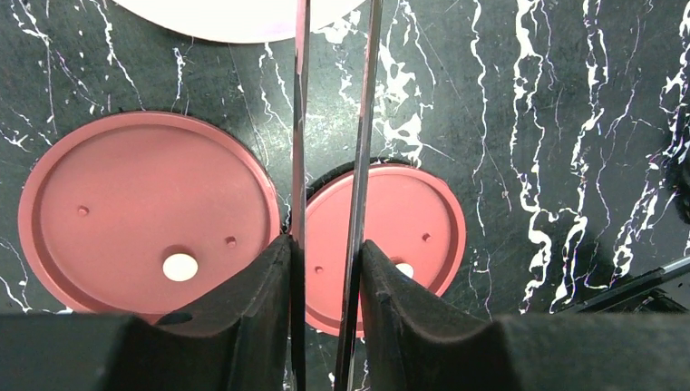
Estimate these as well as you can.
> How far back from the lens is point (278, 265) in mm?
111mm.
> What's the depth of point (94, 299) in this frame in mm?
242mm.
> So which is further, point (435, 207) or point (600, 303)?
Point (600, 303).
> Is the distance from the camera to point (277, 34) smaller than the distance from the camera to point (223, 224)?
Yes.
